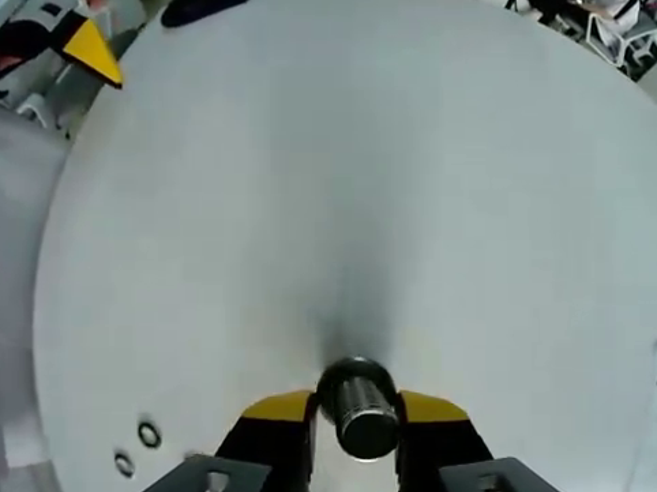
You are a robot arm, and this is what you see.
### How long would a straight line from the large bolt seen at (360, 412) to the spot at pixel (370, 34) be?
0.280 metres

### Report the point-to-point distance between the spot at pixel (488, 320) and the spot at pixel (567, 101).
0.260 metres

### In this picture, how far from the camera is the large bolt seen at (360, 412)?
0.072 metres

